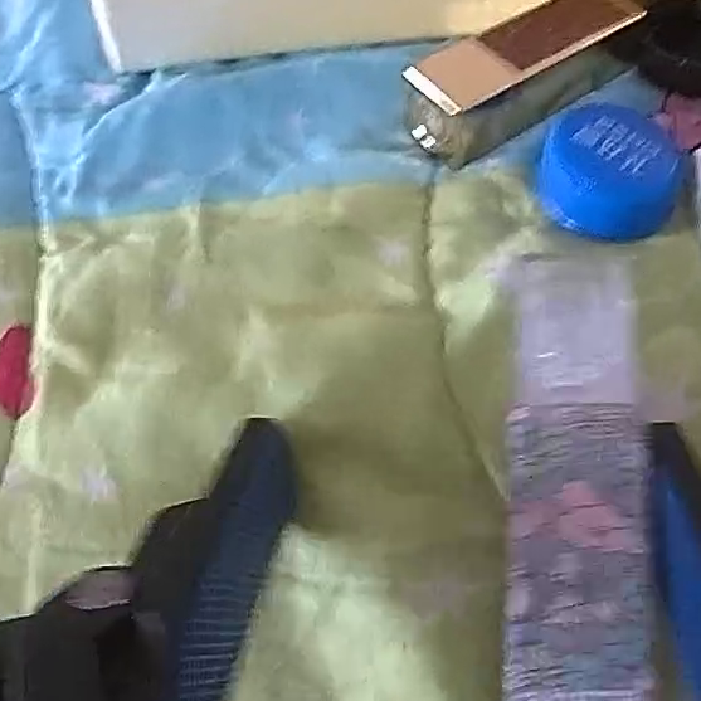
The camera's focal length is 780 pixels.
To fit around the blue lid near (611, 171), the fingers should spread 29 mm.
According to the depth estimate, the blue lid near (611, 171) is 151 mm from the camera.
